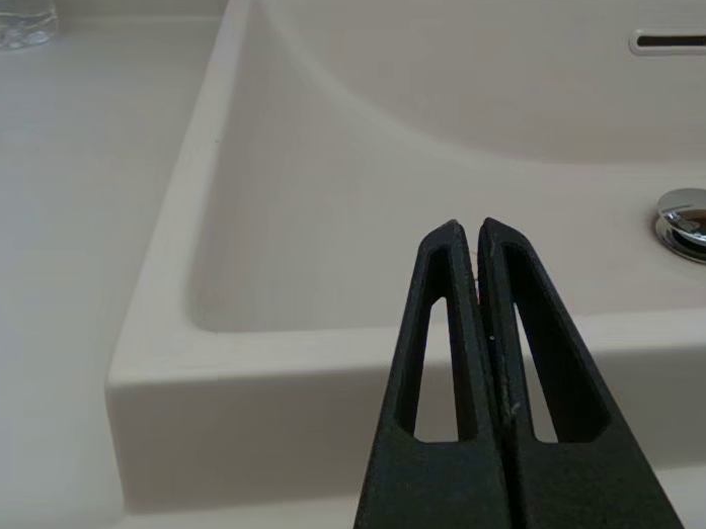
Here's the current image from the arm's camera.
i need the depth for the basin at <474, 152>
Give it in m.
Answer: ~0.46 m
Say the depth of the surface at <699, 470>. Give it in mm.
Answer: ~203 mm
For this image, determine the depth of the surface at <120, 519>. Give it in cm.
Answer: ~20 cm
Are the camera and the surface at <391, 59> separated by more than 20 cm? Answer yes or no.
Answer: yes
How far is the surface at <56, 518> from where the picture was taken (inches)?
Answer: ~8 in
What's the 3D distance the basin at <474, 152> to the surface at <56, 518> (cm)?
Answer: ~35 cm
